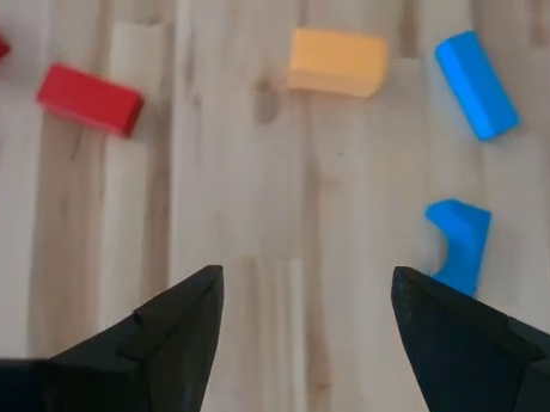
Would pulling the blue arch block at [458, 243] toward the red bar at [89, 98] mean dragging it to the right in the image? no
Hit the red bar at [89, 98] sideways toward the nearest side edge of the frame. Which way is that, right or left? left
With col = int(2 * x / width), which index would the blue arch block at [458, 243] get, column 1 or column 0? column 1
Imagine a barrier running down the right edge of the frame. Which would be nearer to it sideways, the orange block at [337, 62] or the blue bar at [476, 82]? the blue bar
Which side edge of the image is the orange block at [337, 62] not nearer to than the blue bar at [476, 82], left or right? right
